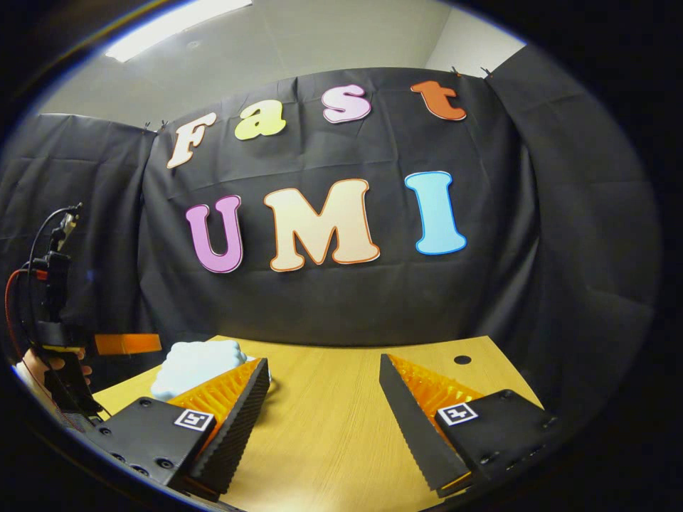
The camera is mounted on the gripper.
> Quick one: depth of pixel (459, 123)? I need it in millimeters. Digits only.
680
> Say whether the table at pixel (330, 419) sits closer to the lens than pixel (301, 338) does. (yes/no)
Yes
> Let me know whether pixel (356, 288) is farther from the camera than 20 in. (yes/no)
Yes
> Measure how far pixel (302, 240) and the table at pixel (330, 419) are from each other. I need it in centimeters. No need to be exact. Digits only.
59
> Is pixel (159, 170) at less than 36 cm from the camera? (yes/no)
No
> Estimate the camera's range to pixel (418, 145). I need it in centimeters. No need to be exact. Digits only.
72
